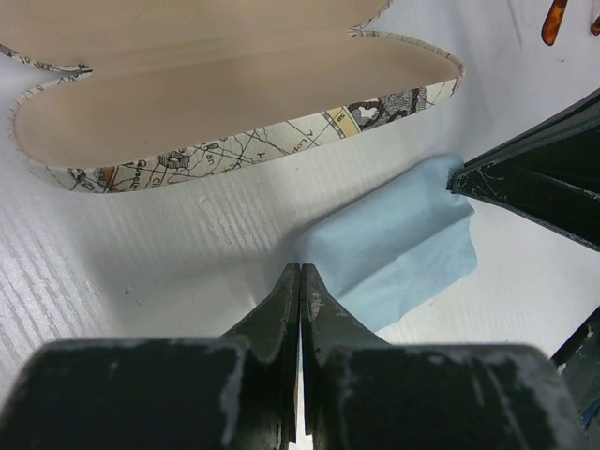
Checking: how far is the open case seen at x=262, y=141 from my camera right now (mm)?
about 103mm
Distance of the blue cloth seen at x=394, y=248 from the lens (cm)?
about 19.1cm
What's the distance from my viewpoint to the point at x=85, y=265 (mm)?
about 128mm
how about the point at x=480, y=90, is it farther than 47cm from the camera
no
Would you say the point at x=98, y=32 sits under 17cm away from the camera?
yes
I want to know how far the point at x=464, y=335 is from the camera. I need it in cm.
about 22.8cm
